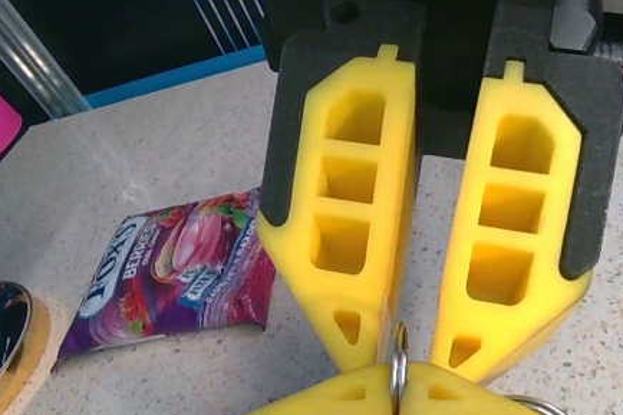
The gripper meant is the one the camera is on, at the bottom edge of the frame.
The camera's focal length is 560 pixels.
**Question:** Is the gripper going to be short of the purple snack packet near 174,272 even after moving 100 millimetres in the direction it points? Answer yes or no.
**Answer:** Yes

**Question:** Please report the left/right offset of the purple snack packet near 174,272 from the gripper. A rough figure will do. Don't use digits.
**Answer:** Left one hundred fifty millimetres

